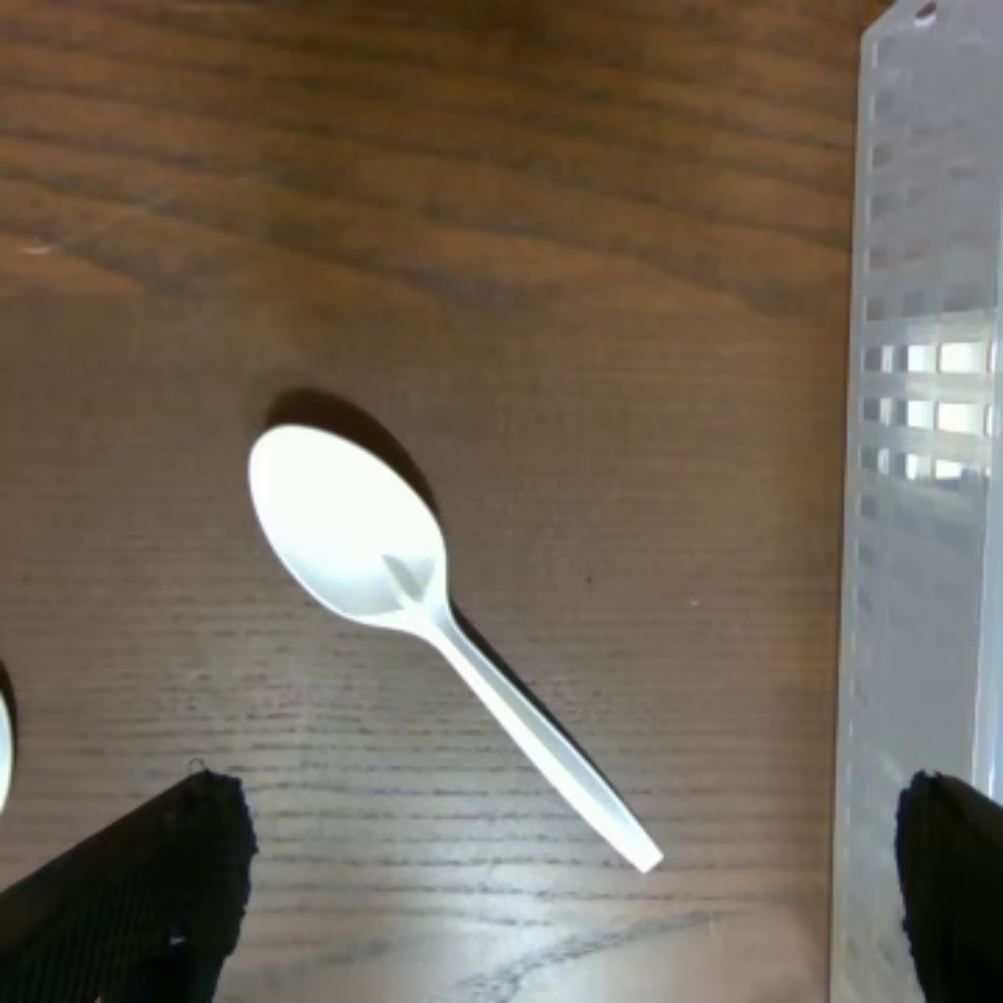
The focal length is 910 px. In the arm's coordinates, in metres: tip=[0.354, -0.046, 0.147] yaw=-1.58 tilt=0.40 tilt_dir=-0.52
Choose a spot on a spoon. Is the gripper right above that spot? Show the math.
Spoon: pixel (397, 603)
Where the gripper would land: (446, 566)
Gap right in the image: about -0.013 m
Gap up in the image: about -0.009 m
Image right, in the arm's axes = (cos(yaw), sin(yaw)) = (cos(-1.58), sin(-1.58)) = (-0.009, -1.000)
Image up, in the arm's axes = (-sin(yaw), cos(yaw)) = (1.000, -0.009)
Move = gap right * image right + gap up * image up = -0.013 * (-0.009, -1.000) + (-0.009) * (1.000, -0.009) = (-0.009, 0.013) m
New position = tip + move = (0.354, -0.046) + (-0.009, 0.013) = (0.345, -0.033) m
Length of the move = sqrt((-0.009)^2 + 0.013^2) = 0.016 m
Lined up (within 0.02 m)? 0.016 < 0.02, so yes
